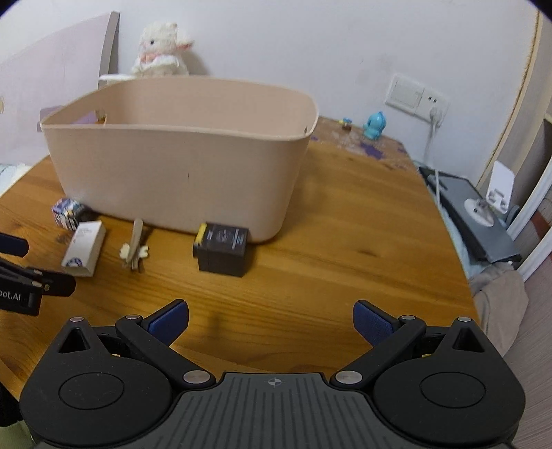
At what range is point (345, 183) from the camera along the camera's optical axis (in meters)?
0.372

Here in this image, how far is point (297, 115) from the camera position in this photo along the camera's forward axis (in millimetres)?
307

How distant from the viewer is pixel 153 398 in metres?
0.046

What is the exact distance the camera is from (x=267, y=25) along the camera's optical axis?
0.453 meters

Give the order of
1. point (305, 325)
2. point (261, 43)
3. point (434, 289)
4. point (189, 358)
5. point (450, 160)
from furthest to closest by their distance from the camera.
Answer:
point (450, 160)
point (261, 43)
point (434, 289)
point (305, 325)
point (189, 358)

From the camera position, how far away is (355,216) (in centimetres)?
31.8

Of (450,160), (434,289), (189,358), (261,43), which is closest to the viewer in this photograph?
(189,358)

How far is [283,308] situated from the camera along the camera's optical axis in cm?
21.0

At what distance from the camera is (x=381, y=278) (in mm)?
251

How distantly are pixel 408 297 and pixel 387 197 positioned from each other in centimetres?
18.7

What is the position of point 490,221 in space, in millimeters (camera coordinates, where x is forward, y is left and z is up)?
(470, -530, 52)

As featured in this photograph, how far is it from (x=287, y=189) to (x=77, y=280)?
0.212 metres

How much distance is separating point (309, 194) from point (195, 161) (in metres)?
0.189

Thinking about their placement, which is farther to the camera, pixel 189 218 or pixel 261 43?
pixel 261 43

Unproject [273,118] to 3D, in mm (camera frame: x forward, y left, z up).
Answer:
(326, 3, 170)

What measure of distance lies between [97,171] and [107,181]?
0.047ft

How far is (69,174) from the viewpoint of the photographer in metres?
0.195

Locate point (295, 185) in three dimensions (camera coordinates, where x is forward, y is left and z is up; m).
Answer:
(0.342, -0.027, 0.077)

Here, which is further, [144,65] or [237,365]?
[144,65]

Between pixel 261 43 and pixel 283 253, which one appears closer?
pixel 283 253

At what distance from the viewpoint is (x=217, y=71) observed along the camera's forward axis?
55.1cm

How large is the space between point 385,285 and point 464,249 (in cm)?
34.8

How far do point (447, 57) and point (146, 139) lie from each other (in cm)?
69.9
